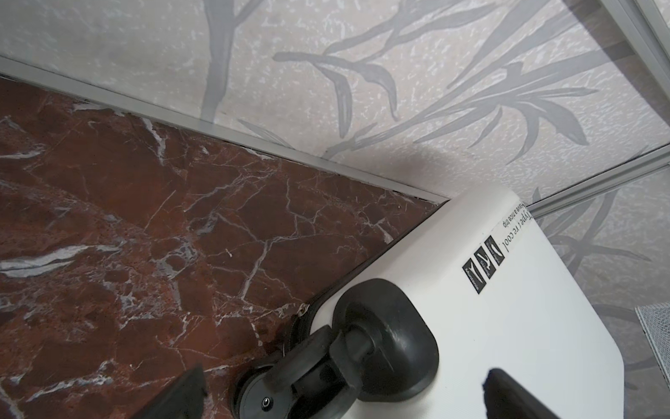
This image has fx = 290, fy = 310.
(1) Tell me the distance from the viewpoint to point (583, 194). I need it in cm. A rough figure will do. Format: JSON
Solution: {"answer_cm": 67}
(2) What is the depth value of point (464, 1)? I need it in cm. A rough figure will do. Format: JSON
Solution: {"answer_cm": 33}
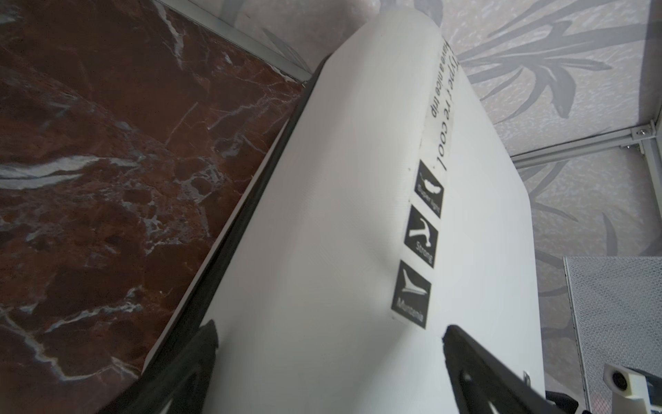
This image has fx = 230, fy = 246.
(3) Tell me the distance from the viewpoint to point (495, 141). I need it in cm. A rough figure will do. Format: JSON
Solution: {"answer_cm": 23}
(4) What is the depth value of point (138, 58)? I need it in cm. A rough figure will do. Format: JSON
Solution: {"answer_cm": 23}
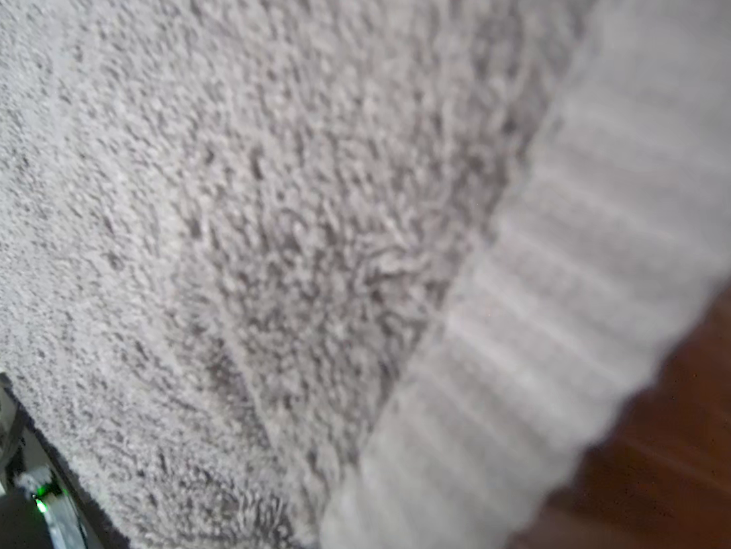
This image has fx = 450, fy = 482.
(5) Tell me the distance from the viewpoint to point (40, 542). I need it in cm. A rough figure will do. Format: JSON
Solution: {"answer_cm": 21}
(6) What is the depth value of point (703, 469)? I need it in cm. A rough figure will do. Format: JSON
Solution: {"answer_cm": 7}
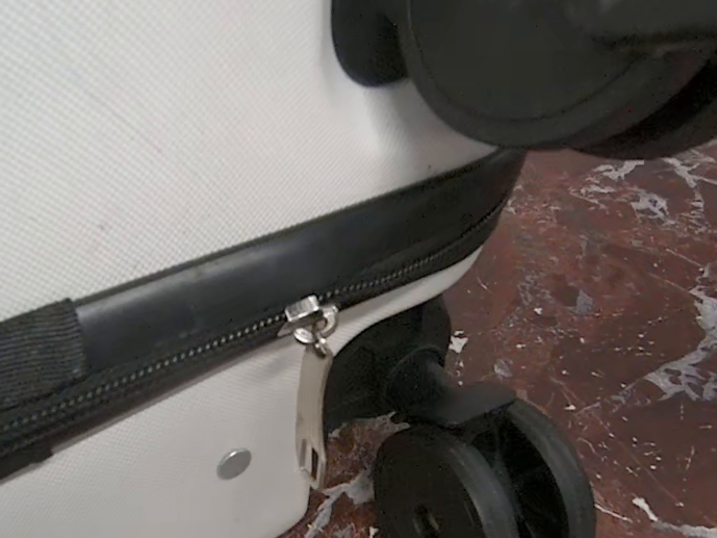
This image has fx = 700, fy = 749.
(7) Tell me the distance from the viewpoint to point (645, 120). I need it in cm. A rough figure will do. Format: JSON
Solution: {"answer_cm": 13}
(8) What is the depth value of point (307, 342)? I need it in cm. A rough figure will do. Format: JSON
Solution: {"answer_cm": 17}
